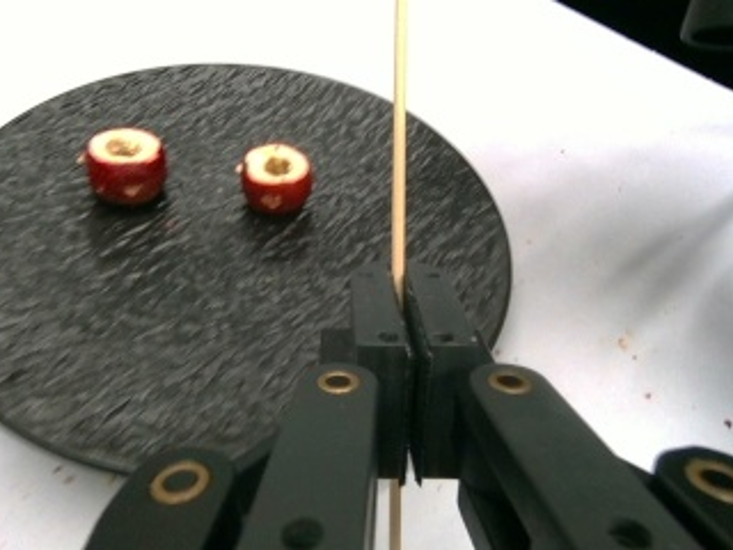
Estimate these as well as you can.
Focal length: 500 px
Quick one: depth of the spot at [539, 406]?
about 67 mm
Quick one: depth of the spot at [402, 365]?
about 78 mm
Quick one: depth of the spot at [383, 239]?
about 205 mm
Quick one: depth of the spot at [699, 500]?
about 55 mm
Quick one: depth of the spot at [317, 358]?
about 162 mm
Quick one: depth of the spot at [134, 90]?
about 226 mm
